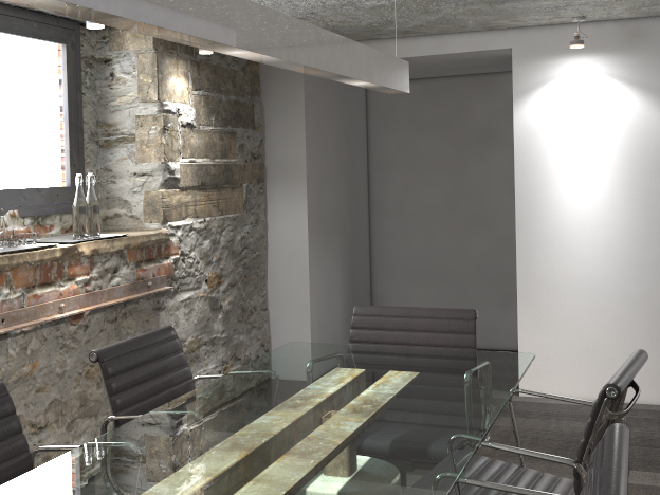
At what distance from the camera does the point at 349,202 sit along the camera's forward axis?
6.79 m

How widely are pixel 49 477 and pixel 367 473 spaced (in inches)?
27.2

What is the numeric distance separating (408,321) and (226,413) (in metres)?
1.15

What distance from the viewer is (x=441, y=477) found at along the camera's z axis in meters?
2.02

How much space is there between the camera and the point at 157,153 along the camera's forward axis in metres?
4.77

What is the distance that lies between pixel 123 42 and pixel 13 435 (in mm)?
2828

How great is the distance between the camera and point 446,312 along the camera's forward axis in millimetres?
3507

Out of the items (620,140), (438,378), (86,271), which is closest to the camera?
(438,378)

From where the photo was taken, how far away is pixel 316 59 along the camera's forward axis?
7.98 ft

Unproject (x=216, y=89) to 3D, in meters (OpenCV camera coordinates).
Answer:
(-0.65, -0.91, 5.33)

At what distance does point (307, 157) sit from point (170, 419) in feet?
11.8

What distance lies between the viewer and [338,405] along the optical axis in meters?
2.63

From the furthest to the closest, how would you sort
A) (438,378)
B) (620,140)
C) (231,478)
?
1. (620,140)
2. (438,378)
3. (231,478)

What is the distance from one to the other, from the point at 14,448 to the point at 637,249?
3924 millimetres

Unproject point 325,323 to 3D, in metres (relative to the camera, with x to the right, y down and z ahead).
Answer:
(-0.03, 0.50, 6.29)

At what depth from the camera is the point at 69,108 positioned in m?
4.57

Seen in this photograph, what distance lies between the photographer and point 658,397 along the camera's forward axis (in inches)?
212

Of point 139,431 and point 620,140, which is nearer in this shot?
point 139,431

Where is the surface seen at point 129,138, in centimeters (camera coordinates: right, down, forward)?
(-104, -57, 480)

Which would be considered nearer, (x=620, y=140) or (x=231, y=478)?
(x=231, y=478)

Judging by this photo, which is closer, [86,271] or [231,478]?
[231,478]

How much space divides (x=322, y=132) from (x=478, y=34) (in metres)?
1.26

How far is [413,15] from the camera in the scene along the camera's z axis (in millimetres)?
4868
